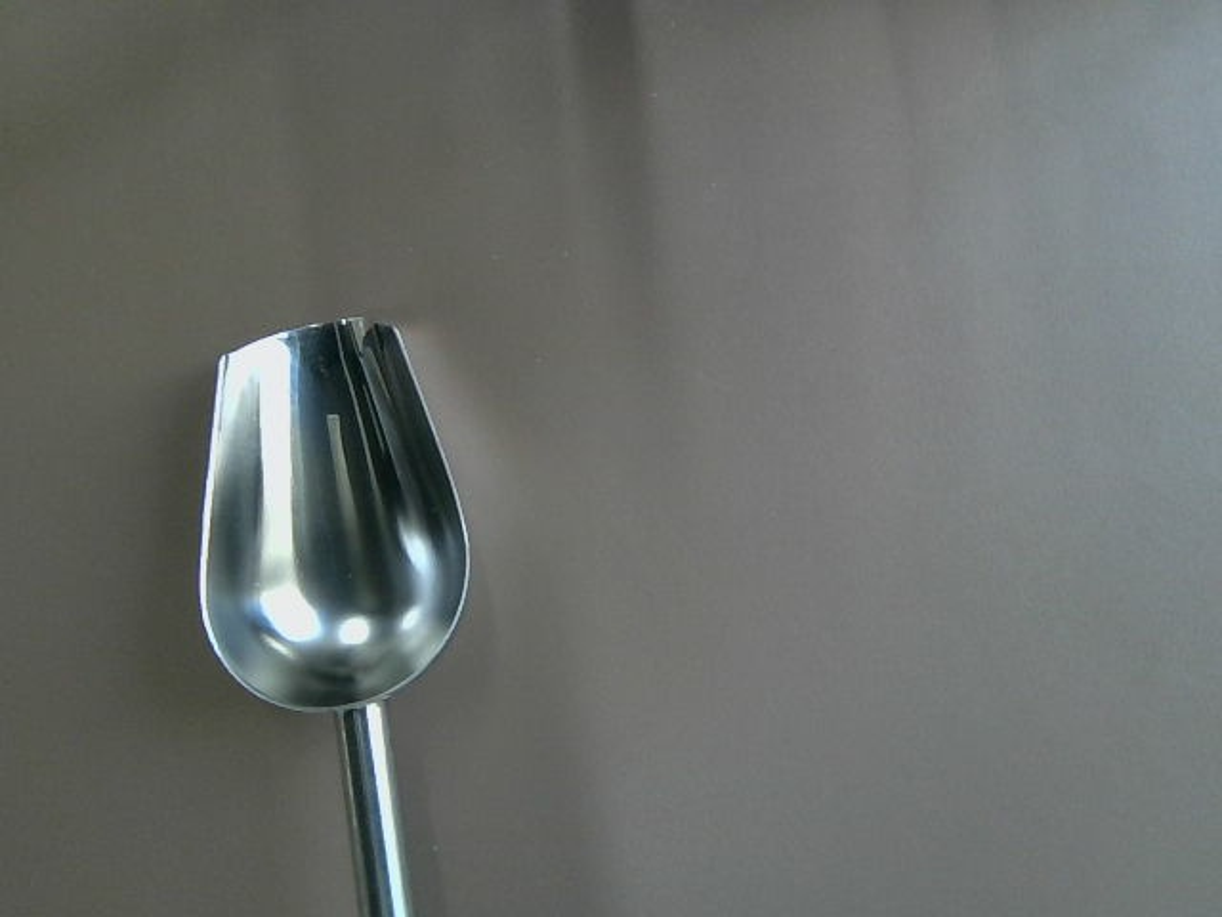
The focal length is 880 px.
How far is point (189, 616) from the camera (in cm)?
35.1
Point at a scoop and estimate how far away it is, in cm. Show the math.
Pixel: (335, 554)
Opposite edges: (203, 618), (459, 618)
Apparent size = 459 - 203 = 256 px
True size ≈ 8.8 cm
Distance from the camera = focal length * true size / apparent size = 880 * 8.8 / 256 = 30.3 cm
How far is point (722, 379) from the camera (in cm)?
34.2
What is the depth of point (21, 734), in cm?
35.4
